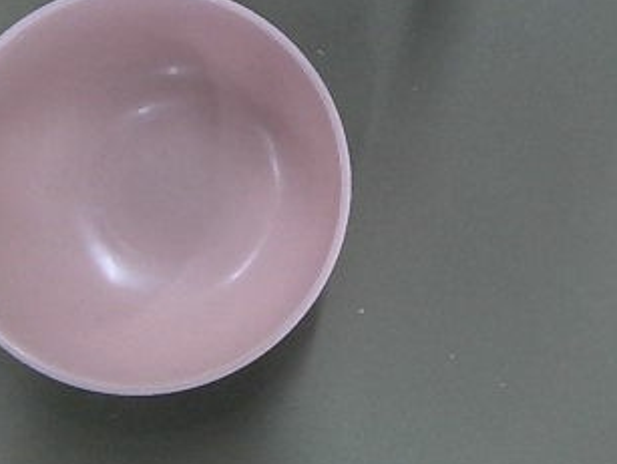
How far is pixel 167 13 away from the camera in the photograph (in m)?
0.33

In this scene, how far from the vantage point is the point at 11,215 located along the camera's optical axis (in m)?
0.35

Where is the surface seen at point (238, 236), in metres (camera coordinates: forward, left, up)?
(0.370, 0.027, -0.001)

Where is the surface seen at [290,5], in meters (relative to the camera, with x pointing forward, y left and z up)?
(0.369, 0.007, 0.091)

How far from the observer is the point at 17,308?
34.1 centimetres

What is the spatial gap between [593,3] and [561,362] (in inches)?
5.72

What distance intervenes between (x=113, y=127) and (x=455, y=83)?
135 millimetres

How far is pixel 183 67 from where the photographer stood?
36.7cm

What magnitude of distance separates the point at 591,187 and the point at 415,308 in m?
0.09

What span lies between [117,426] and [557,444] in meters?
0.17

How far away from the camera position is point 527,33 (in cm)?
36.2

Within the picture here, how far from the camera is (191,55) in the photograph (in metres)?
0.36

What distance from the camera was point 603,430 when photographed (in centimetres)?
36.3

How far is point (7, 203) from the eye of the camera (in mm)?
350

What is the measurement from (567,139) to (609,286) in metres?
0.06

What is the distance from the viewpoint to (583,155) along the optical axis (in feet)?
1.19

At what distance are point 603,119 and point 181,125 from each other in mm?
168

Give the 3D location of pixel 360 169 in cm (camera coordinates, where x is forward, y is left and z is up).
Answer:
(36.8, -2.1, 2.5)
